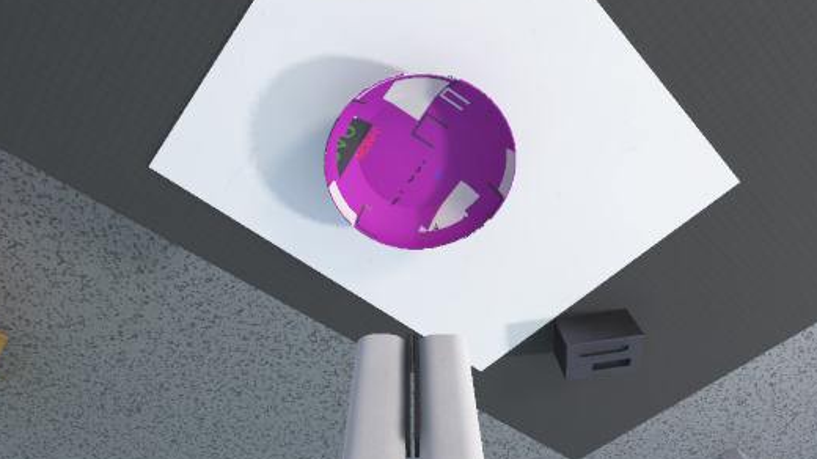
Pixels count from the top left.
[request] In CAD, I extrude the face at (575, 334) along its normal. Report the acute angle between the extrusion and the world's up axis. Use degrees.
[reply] Around 90 degrees
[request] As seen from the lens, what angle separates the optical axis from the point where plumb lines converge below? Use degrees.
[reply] Around 33 degrees
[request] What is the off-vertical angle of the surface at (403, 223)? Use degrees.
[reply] Around 47 degrees
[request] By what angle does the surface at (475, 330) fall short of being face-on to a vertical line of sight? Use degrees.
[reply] Around 0 degrees
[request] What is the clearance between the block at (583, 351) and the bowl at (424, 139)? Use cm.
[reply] Around 16.4 cm
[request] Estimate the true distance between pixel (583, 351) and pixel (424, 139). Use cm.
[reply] Around 26.2 cm
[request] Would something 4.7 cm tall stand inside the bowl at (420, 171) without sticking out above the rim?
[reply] No
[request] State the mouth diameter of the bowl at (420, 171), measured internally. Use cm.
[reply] Around 13.4 cm
